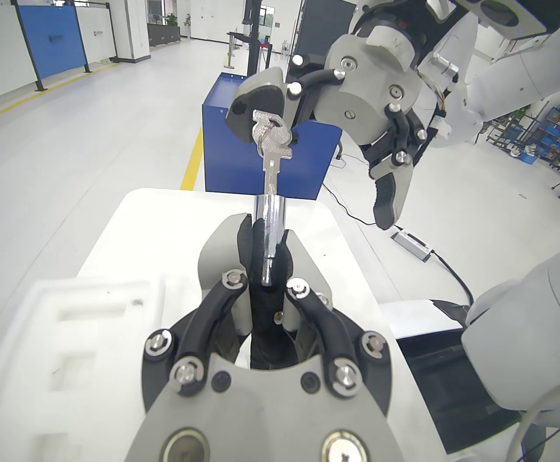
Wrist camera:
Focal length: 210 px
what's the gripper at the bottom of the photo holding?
it's holding a shiny silver metal piece between its fingers.
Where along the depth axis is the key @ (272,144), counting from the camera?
13.3 cm
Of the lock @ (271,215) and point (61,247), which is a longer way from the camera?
point (61,247)
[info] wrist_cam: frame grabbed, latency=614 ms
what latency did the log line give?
the log gave a latency of 614 ms.
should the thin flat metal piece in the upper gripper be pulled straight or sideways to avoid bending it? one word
straight
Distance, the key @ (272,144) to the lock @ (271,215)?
4.9 cm
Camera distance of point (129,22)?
393.3 cm
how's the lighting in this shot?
it's bright and even, with the white floor and table looking quite washed out.
